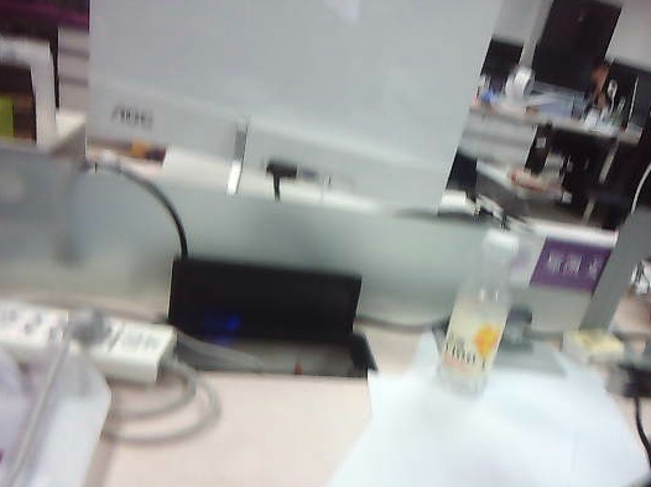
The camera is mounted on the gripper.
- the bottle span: 0.20 meters
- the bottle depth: 0.65 meters
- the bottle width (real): 0.06 meters
